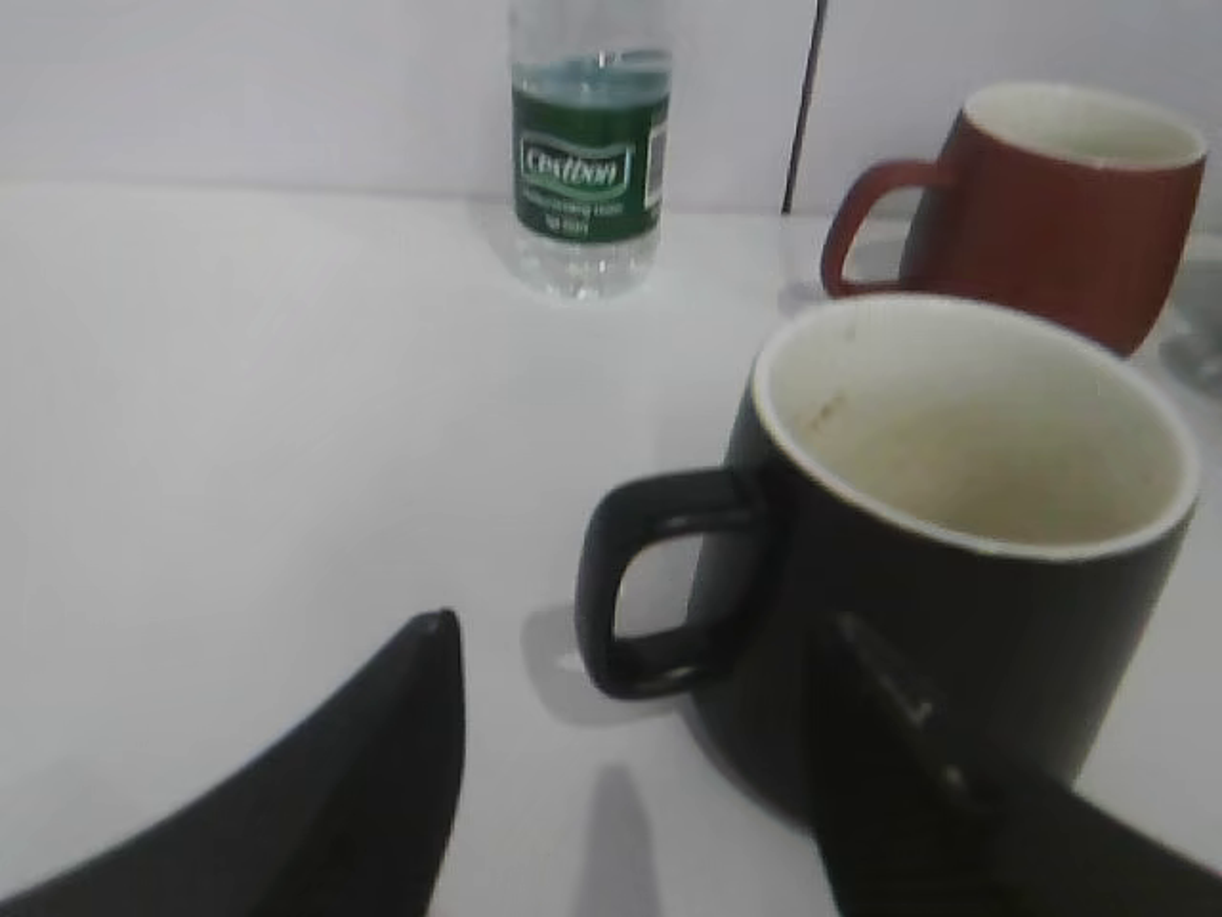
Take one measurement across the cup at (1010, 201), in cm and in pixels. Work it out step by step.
Actual size ≈ 10.4 cm
Opposite edges: (865, 172), (1185, 237)
Apparent size = √((1185 − 865)² + (237 − 172)²) = 327 px
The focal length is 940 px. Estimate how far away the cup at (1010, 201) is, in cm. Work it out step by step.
Distance from the camera = focal length × actual size / apparent size = 940 × 10.4 / 327 = 29.9 cm
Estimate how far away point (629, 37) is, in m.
0.323
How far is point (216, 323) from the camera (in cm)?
34.8
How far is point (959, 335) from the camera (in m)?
0.209
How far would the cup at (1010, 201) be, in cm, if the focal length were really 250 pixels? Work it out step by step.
Distance from the camera = focal length × actual size / apparent size = 250 × 10.4 / 327 = 8.0 cm
